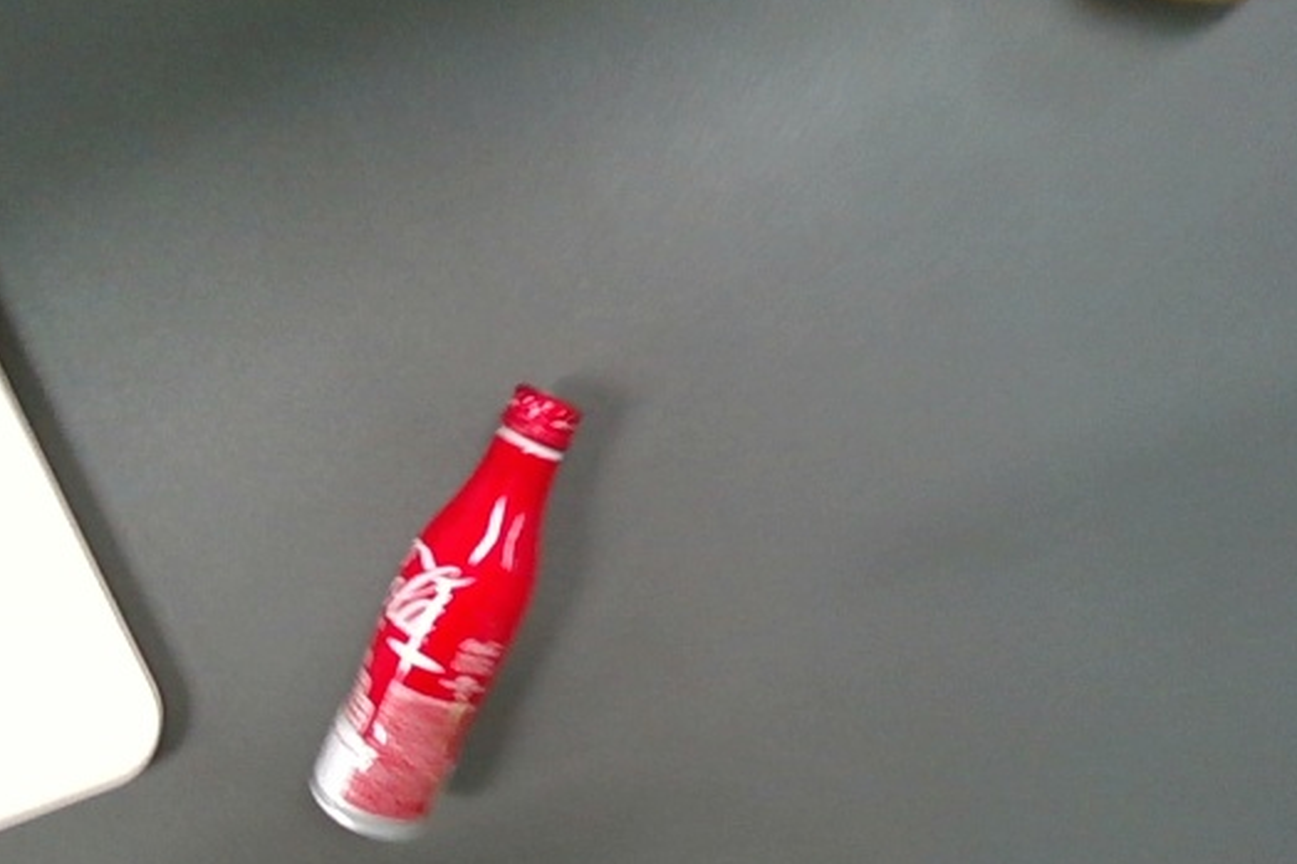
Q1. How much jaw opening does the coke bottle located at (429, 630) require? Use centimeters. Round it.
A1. Roughly 5 cm.

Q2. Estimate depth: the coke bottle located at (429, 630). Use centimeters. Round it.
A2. Roughly 35 cm.

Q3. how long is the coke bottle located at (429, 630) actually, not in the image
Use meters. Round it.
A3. Roughly 0.19 m.

